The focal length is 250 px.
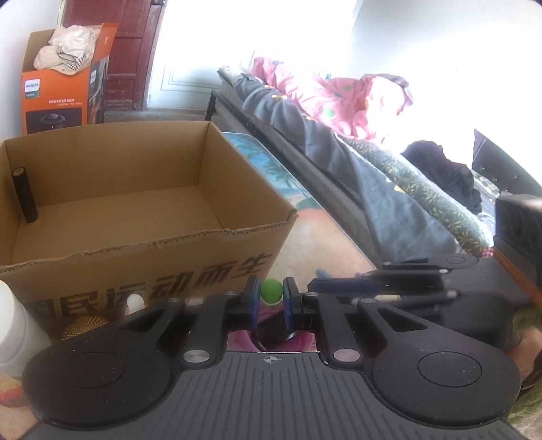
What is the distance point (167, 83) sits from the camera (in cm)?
164.5

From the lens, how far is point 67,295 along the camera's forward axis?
5.07 inches

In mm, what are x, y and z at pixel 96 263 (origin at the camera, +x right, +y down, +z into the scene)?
(-109, 24, 128)

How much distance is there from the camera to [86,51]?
0.701m

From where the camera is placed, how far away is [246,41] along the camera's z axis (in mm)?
1674

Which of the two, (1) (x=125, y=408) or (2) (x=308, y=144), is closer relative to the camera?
(1) (x=125, y=408)

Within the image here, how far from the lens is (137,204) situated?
31.6 cm

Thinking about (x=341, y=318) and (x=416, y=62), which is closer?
(x=341, y=318)

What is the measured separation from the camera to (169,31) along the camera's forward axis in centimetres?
134.8

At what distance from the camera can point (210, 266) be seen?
198mm

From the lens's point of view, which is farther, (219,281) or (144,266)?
(219,281)

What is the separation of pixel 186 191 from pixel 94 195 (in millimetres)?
144

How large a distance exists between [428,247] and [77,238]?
20.86 inches

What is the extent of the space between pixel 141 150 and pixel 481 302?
1.257 ft

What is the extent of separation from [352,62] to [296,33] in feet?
2.624

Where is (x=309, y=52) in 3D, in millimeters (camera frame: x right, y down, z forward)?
(341, -1594, 1962)

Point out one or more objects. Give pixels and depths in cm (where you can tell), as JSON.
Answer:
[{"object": "dark cylinder", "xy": [24, 195]}, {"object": "open cardboard box", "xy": [142, 210], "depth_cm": 31.1}, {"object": "orange box", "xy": [61, 98]}]

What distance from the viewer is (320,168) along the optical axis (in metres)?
0.576
